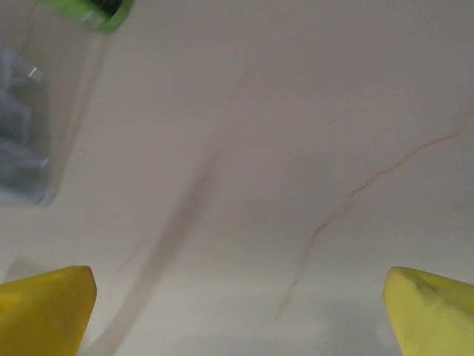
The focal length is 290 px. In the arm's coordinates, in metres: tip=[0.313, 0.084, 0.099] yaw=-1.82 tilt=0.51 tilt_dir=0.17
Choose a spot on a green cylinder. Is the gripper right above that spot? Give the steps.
Green cylinder: at (89, 11)
Where the gripper would land: (270, 232)
Error right in the picture ~ -0.109 m
Error up in the picture ~ 0.135 m
Picture right, in the arm's axes = (cos(yaw), sin(yaw)) = (cos(-1.82), sin(-1.82)) = (-0.247, -0.969)
Picture up, in the arm's axes = (-sin(yaw), cos(yaw)) = (0.969, -0.247)
Move = error right * picture right + error up * picture up = -0.109 * (-0.247, -0.969) + 0.135 * (0.969, -0.247) = (0.158, 0.072) m
Goal = tip + move = (0.313, 0.084) + (0.158, 0.072) = (0.471, 0.156) m
Distance to move = sqrt(0.158**2 + 0.072**2) = 0.174 m
Lined up (within 0.02 m)? 0.174 >= 0.02, so no
